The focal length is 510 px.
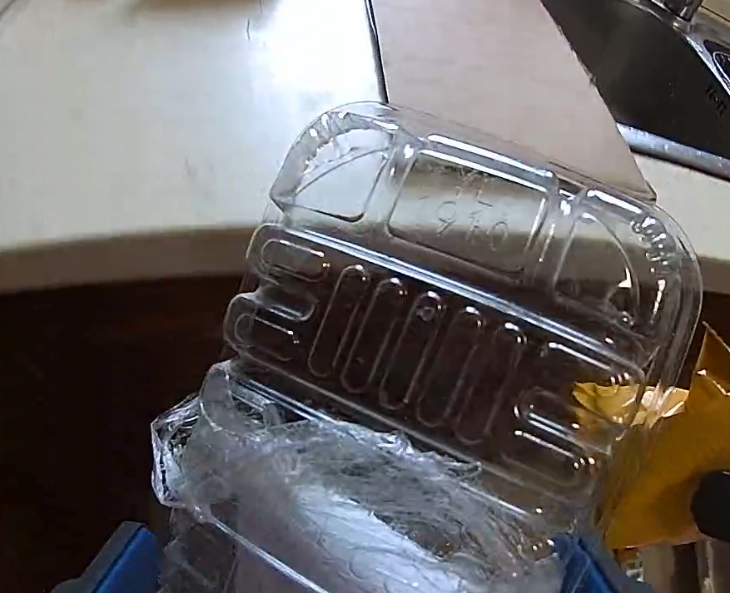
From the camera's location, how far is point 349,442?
10.5 cm

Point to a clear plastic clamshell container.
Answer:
[434,408]

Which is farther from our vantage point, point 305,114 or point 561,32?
point 561,32

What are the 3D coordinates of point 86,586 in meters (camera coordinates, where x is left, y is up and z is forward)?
(0.053, -0.053, 0.074)

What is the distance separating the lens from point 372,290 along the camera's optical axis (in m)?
0.113

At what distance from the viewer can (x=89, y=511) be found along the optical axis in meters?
0.478

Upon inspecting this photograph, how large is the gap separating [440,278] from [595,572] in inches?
2.75

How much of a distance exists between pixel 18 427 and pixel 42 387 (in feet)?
0.138

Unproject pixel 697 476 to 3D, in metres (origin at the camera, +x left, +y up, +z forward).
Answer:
(-0.101, -0.049, 0.124)

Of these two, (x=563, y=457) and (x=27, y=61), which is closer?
(x=563, y=457)

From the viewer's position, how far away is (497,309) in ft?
0.343

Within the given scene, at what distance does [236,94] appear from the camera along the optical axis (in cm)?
27.6

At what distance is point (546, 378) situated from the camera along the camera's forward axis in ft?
0.327

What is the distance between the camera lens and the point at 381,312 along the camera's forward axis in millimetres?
112

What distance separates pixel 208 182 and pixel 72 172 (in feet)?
0.259

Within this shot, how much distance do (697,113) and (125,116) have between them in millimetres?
619

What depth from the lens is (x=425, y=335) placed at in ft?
0.355
